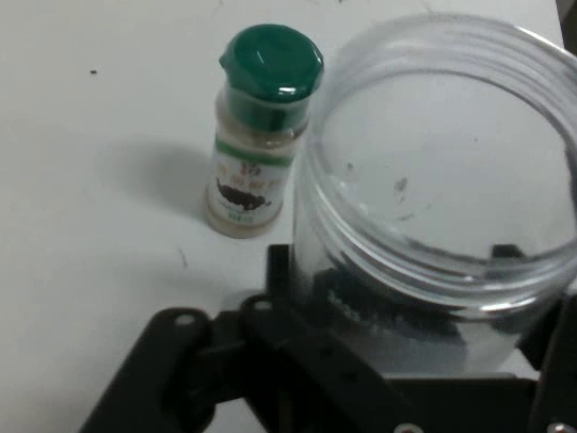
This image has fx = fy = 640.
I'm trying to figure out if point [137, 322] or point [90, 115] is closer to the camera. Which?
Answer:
point [137, 322]
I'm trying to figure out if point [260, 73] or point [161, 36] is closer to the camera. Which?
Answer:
point [260, 73]
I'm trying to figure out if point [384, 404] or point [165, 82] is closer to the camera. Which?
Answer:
point [384, 404]
